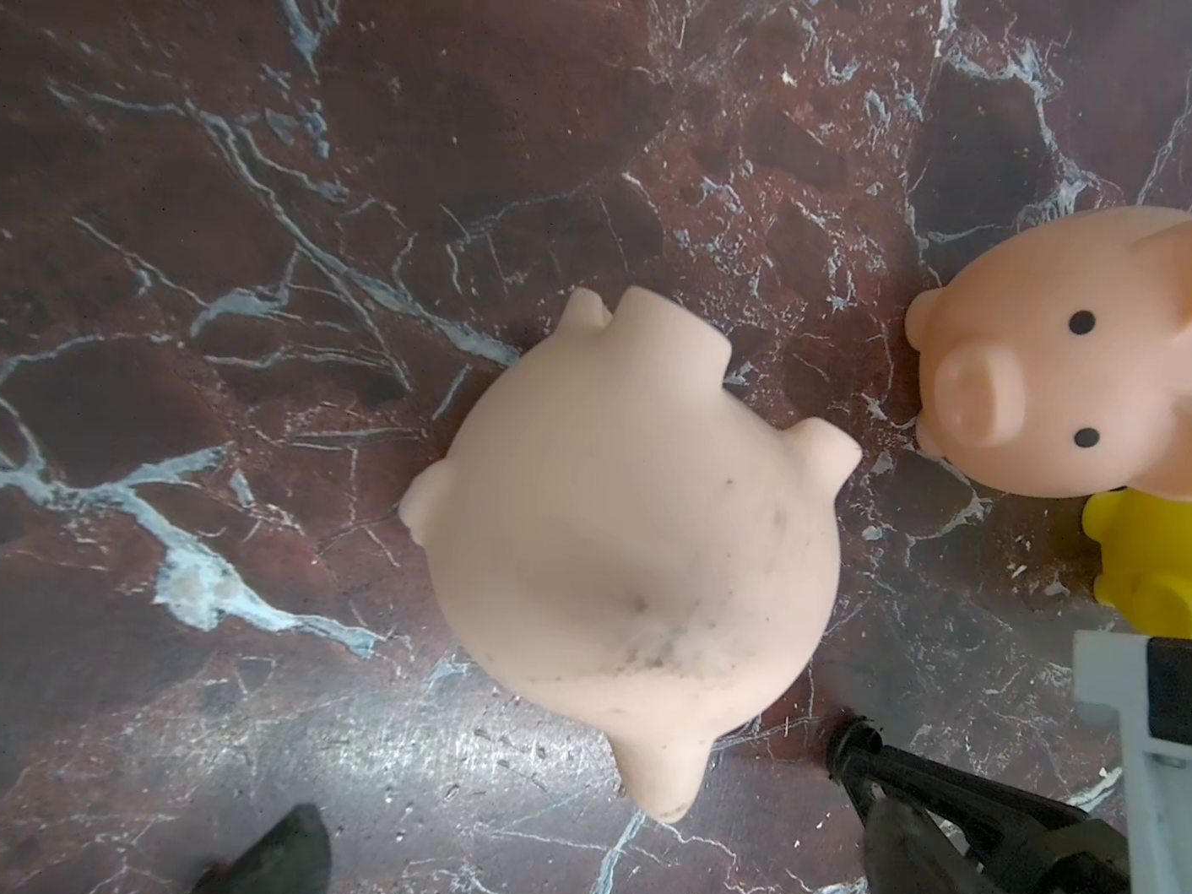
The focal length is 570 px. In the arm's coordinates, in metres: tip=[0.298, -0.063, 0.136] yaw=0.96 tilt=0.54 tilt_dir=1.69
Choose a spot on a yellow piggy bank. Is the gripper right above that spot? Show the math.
Yellow piggy bank: pixel (1189, 585)
Going straight down, the gripper lands at: (514, 705)
Gap right in the picture ≈ 0.349 m
Gap up in the picture ≈ -0.010 m, ignoring height (the point only appears above the landing spot because of the viewpoint)
Picture right, in the arm's axes = (cos(yaw), sin(yaw)) = (cos(0.96), sin(0.96)) = (0.574, 0.819)
Picture up, in the arm's axes = (-sin(yaw), cos(yaw)) = (-0.819, 0.574)
Move = gap right × picture right + gap up × picture up = 0.349 × (0.574, 0.819) + (-0.010) × (-0.819, 0.574) = (0.209, 0.280) m
Target = tip + move = (0.298, -0.063) + (0.209, 0.280) = (0.507, 0.217) m
Distance to move = √(0.209² + 0.280²) = 0.349 m
Lined up (within 0.02 m)? 0.349 ≥ 0.02, so no
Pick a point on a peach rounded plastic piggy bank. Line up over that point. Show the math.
Peach rounded plastic piggy bank: pixel (1094, 343)
Going straight down, the gripper lands at: (514, 705)
Gap right in the picture ≈ 0.195 m
Gap up in the picture ≈ 0.089 m
Picture right, in the arm's axes = (cos(yaw), sin(yaw)) = (cos(0.96), sin(0.96)) = (0.574, 0.819)
Picture up, in the arm's axes = (-sin(yaw), cos(yaw)) = (-0.819, 0.574)
Move = gap right × picture right + gap up × picture up = 0.195 × (0.574, 0.819) + 0.089 × (-0.819, 0.574) = (0.039, 0.211) m
Target = tip + move = (0.298, -0.063) + (0.039, 0.211) = (0.337, 0.148) m
Distance to move = √(0.039² + 0.211²) = 0.215 m
Lined up before the move (within 0.02 m)? 0.215 ≥ 0.02, so no
